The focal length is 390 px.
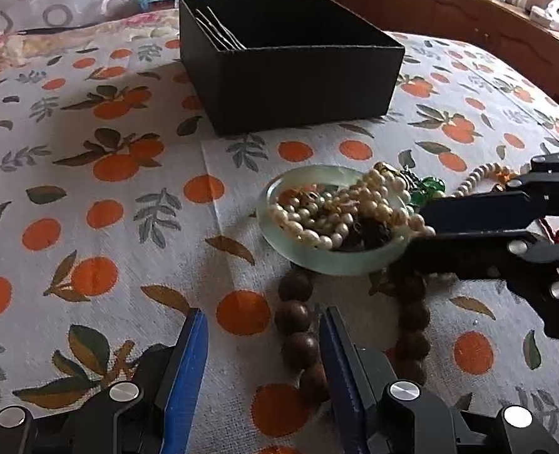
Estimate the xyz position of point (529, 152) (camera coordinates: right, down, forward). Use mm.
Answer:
(212, -62, 271)

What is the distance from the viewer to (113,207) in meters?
0.181

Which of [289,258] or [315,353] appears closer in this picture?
[315,353]

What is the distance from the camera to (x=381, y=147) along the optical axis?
0.792 feet

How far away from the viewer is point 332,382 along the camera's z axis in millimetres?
96

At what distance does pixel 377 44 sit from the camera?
0.250m

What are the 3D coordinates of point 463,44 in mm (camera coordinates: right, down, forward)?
(256, -249, 444)

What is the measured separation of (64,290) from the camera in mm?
146

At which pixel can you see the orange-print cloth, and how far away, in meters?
[46, 185], 0.187 meters

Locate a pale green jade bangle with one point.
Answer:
(328, 263)

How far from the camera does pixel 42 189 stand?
18.5 cm

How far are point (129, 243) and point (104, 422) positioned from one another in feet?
0.370

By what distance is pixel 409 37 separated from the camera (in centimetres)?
40.6

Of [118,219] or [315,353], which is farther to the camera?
[118,219]

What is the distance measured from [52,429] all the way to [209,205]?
0.447 ft

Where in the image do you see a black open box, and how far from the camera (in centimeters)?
[297, 85], 21.9 centimeters

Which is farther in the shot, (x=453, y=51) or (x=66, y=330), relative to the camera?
(x=453, y=51)

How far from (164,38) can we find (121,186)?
217 millimetres

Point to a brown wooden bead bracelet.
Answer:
(297, 317)

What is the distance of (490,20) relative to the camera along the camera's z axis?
3.886 feet

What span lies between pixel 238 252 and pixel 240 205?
30mm
